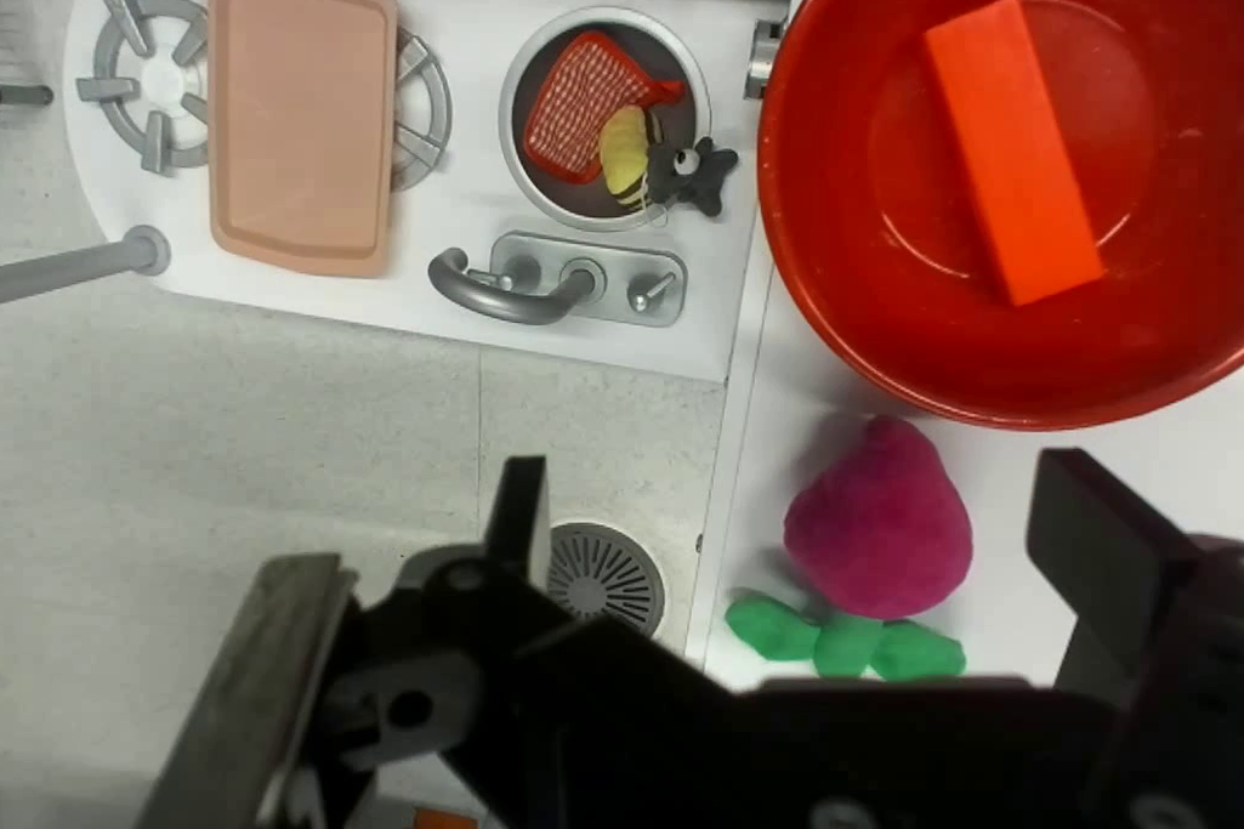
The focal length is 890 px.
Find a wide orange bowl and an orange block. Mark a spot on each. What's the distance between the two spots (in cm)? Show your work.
Wide orange bowl: at (1194, 342), depth ~ 25.9 cm
Orange block: at (1017, 151), depth ~ 27.2 cm
Gap in the image plane ~ 7.5 cm
Depth gap = 27.2 - 25.9 = 1.3 cm
Distance = sqrt(gap in the image plane**2 + depth gap**2) = sqrt(7.5**2 + 1.3**2) = 7.6 cm
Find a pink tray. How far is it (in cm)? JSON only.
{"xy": [301, 119], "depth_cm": 69.0}
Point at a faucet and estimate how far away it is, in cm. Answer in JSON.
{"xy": [520, 301], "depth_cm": 56.8}
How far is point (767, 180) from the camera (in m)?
0.254
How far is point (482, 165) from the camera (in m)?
0.701
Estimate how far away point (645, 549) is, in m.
1.285
